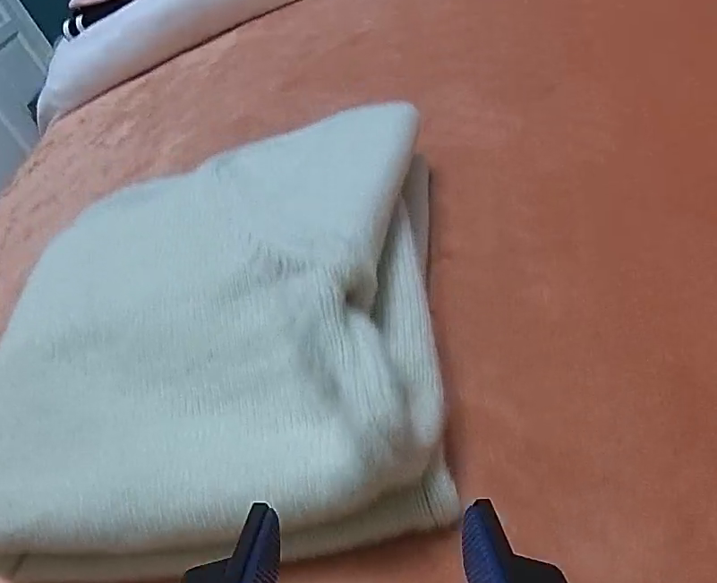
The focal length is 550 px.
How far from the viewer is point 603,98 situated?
34.5cm

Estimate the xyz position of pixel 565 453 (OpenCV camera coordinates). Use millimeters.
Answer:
(79, 59, 193)

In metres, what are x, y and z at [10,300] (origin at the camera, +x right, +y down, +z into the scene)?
(-0.355, -0.005, 0.489)

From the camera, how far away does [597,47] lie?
1.315 ft

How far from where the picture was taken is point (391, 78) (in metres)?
0.47

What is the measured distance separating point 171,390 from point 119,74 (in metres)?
0.90

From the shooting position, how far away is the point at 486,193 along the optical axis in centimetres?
31.2

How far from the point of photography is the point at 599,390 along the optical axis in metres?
0.21

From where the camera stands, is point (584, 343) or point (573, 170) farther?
point (573, 170)

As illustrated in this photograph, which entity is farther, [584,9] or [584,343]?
[584,9]

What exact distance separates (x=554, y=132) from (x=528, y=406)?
20.1 centimetres

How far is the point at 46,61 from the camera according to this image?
1.84 metres

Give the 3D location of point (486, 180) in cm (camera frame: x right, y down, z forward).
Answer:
(7.5, -6.8, 32.2)

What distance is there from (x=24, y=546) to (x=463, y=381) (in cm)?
21.8

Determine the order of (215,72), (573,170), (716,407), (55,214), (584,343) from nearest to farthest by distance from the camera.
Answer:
(716,407) → (584,343) → (573,170) → (55,214) → (215,72)

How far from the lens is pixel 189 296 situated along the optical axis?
247 millimetres

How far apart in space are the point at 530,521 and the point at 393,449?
2.33 inches

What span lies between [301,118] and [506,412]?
35.3 centimetres

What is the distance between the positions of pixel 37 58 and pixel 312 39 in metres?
1.78

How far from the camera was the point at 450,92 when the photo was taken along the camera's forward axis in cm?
41.6

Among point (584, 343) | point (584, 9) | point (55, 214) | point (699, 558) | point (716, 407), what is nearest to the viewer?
point (699, 558)

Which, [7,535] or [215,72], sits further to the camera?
[215,72]

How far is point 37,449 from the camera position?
22.5 centimetres
